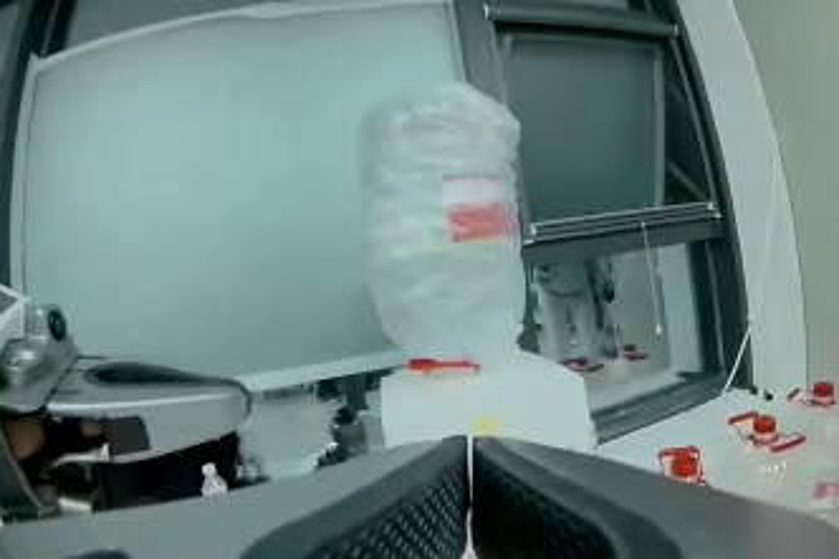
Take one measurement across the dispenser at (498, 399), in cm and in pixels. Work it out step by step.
Actual size ≈ 32.4 cm
Endpoints: (380, 398), (587, 401)
Size in pixels = √((587 - 380)² + (401 - 398)²) = 207 px
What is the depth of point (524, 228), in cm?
119.3
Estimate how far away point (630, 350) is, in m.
1.86
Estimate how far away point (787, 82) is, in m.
1.03
